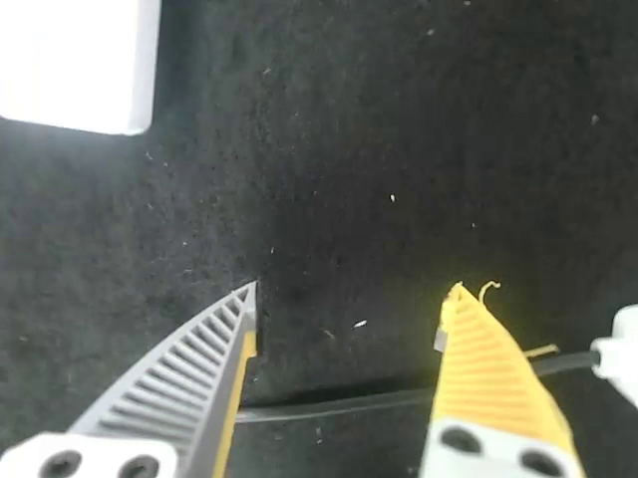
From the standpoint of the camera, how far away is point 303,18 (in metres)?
0.117

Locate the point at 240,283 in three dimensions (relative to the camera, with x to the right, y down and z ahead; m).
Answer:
(-0.020, 0.015, 0.136)

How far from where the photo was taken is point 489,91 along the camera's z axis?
124mm

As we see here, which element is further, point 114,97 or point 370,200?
point 370,200

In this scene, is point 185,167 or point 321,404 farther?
point 321,404

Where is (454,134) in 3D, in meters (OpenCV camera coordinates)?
(0.041, -0.027, 0.127)

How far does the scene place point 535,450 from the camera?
0.070 meters

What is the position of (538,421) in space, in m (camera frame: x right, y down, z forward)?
(0.039, 0.032, 0.078)

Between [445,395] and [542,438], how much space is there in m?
0.018

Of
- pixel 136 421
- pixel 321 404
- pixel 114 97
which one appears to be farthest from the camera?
pixel 321 404

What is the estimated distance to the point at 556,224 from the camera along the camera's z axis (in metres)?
0.134

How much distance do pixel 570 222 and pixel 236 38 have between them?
10.8 centimetres

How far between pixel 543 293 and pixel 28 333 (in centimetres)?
15.7

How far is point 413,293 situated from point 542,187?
48mm

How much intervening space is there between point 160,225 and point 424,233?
7.6 centimetres

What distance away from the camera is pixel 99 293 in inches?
5.28

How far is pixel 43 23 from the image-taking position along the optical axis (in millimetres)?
97

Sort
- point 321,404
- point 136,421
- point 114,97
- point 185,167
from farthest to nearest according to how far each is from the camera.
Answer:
point 321,404 → point 185,167 → point 114,97 → point 136,421

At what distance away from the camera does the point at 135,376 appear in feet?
0.292

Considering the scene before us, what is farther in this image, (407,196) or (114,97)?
(407,196)

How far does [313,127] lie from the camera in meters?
0.125

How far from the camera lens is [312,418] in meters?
0.148

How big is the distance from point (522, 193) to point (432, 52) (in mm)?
48
